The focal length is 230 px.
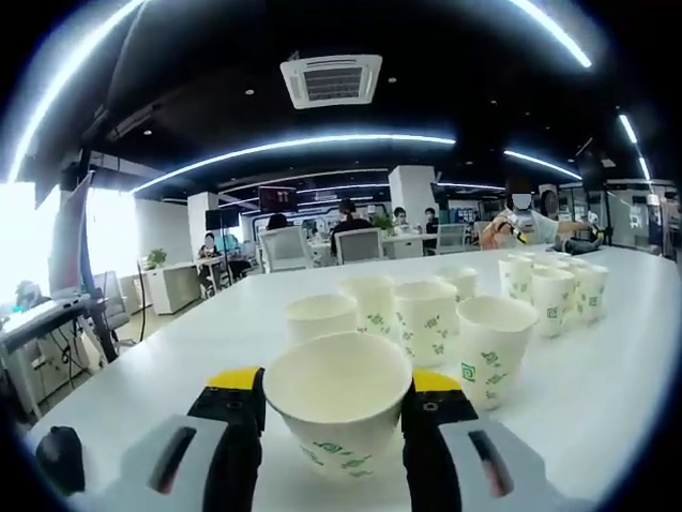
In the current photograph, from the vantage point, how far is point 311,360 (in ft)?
0.342

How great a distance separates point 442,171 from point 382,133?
102.74 inches

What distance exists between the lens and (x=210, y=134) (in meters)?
2.811

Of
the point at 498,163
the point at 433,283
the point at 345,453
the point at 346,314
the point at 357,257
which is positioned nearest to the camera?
the point at 345,453

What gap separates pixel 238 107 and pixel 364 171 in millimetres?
3875

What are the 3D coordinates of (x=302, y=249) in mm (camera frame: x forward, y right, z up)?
(2031, -349, 64)

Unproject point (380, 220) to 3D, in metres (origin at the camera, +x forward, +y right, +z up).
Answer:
(3.314, 0.589, 0.537)

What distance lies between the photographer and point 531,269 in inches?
11.00

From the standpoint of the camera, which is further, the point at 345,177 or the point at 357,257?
the point at 345,177

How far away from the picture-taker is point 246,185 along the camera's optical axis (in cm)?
539.2

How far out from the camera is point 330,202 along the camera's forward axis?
5641 millimetres

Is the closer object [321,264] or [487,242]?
[487,242]

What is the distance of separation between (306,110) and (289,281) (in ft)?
9.796

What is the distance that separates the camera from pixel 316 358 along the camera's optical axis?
0.106 metres

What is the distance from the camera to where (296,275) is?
87.9 centimetres

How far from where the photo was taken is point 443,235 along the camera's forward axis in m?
2.727

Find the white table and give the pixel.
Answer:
[615,363]

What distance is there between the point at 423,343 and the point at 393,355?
12.3cm
